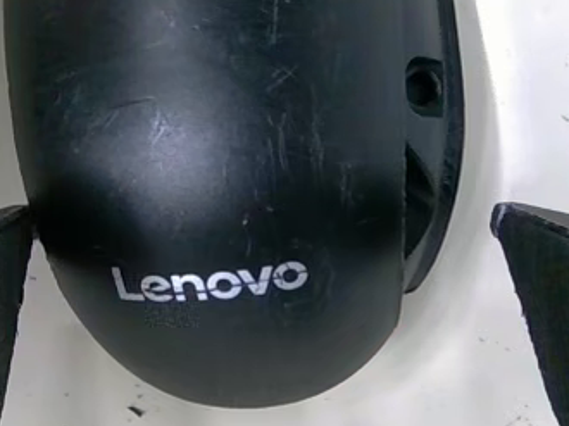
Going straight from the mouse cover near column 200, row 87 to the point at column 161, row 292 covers 0.027 metres.
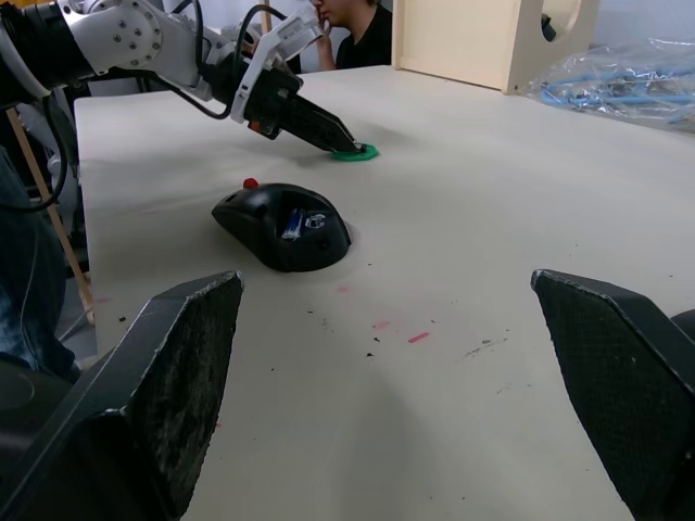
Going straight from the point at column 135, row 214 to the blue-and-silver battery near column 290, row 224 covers 0.148 metres.
